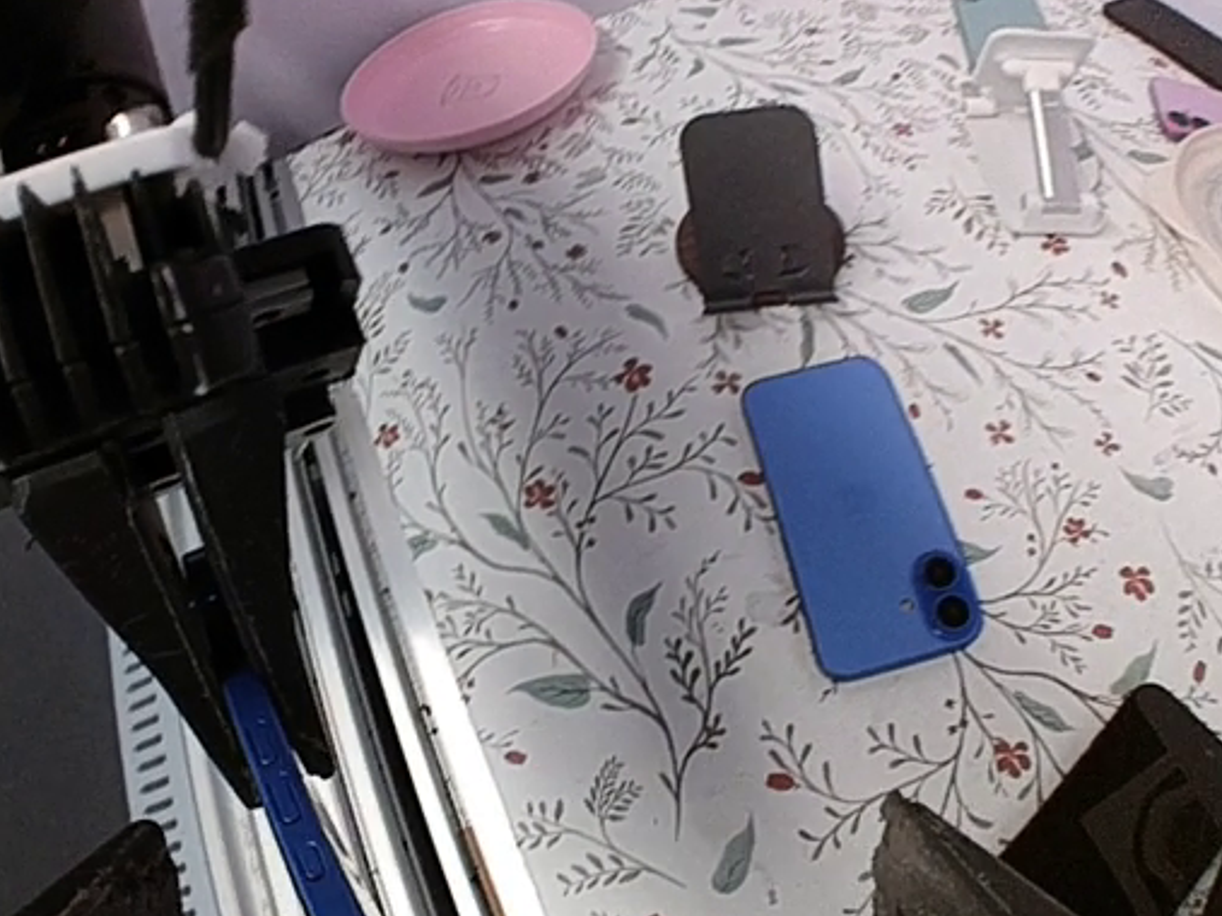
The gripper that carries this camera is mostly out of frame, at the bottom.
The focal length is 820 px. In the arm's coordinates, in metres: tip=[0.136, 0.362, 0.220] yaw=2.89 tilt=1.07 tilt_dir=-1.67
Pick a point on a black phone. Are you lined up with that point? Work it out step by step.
Black phone: pixel (1121, 842)
Going straight down, the gripper lands at: (684, 914)
Error right in the image ~ 0.167 m
Error up in the image ~ -0.007 m (measured in the arm's xy plane; from this camera angle, the point appears above the landing spot)
Image right, in the arm's axes = (cos(yaw), sin(yaw)) = (cos(2.89), sin(2.89)) = (-0.969, 0.249)
Image up, in the arm's axes = (-sin(yaw), cos(yaw)) = (-0.249, -0.969)
Move = error right * image right + error up * image up = 0.167 * (-0.969, 0.249) + (-0.007) * (-0.249, -0.969) = (-0.160, 0.048) m
New position = tip + move = (0.136, 0.362) + (-0.160, 0.048) = (-0.024, 0.410) m
Length of the move = sqrt((-0.160)**2 + 0.048**2) = 0.167 m
Lined up (within 0.02 m)? 0.167 >= 0.02, so no
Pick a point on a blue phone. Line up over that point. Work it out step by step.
Blue phone: pixel (880, 570)
Going straight down, the gripper lands at: (684, 914)
Error right in the image ~ 0.094 m
Error up in the image ~ 0.122 m
Image right, in the arm's axes = (cos(yaw), sin(yaw)) = (cos(2.89), sin(2.89)) = (-0.969, 0.249)
Image up, in the arm's axes = (-sin(yaw), cos(yaw)) = (-0.249, -0.969)
Move = error right * image right + error up * image up = 0.094 * (-0.969, 0.249) + 0.122 * (-0.249, -0.969) = (-0.121, -0.095) m
New position = tip + move = (0.136, 0.362) + (-0.121, -0.095) = (0.015, 0.267) m
Length of the move = sqrt((-0.121)**2 + (-0.095)**2) = 0.154 m
Lined up before the move (within 0.02 m)? 0.154 >= 0.02, so no
